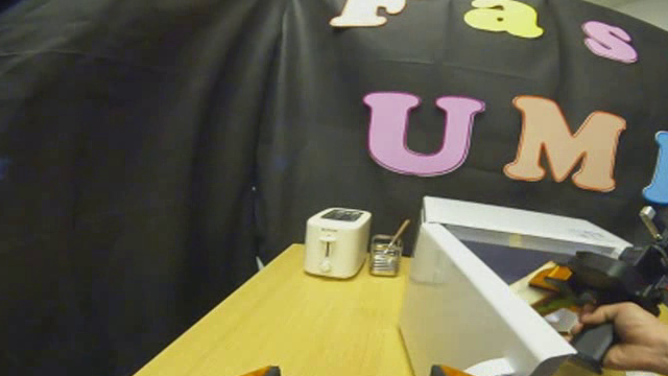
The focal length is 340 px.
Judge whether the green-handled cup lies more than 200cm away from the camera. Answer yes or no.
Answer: No green-handled cup in this image.
Which is nearest the camera out of the surface at x=457, y=104 and the surface at x=379, y=302?
Answer: The surface at x=379, y=302.
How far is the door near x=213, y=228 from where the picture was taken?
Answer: Door not visible.
How far away does the wooden table near x=296, y=346 sit from the point where this was shot?
Answer: ~50.5cm.
